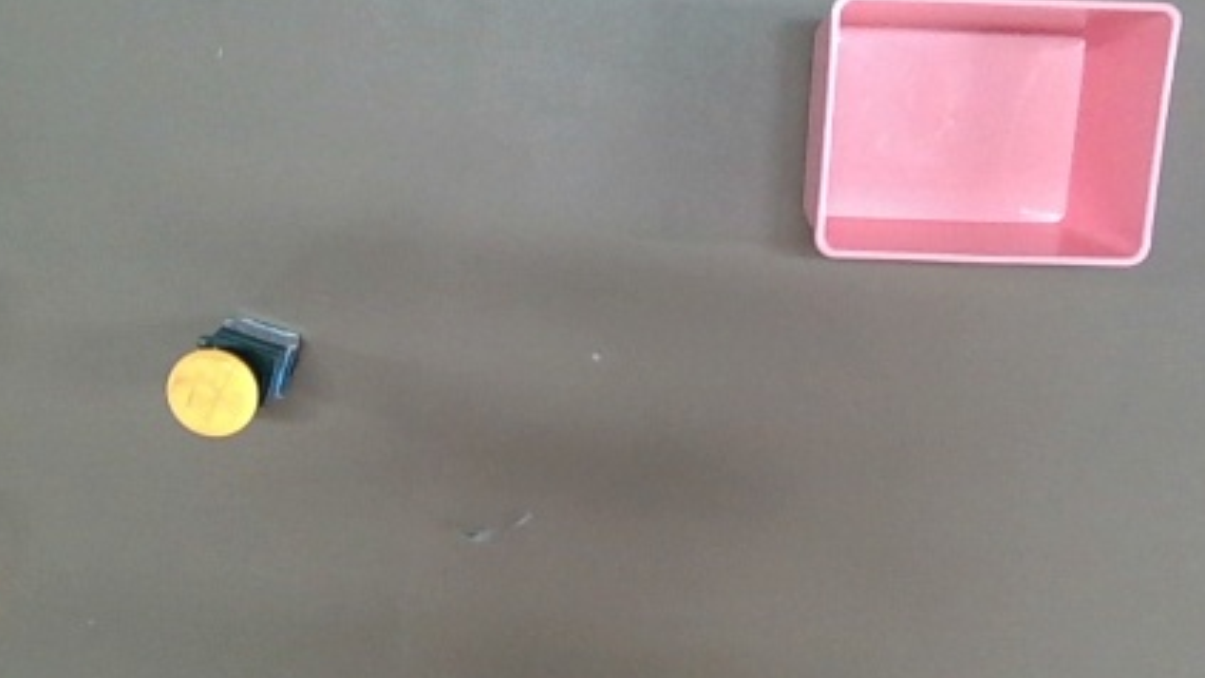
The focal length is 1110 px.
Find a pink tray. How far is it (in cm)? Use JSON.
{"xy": [981, 126], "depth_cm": 52.0}
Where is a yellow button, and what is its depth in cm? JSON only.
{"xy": [215, 397], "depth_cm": 46.4}
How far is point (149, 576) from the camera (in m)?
0.569
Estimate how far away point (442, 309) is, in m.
0.540
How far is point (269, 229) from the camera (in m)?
0.530
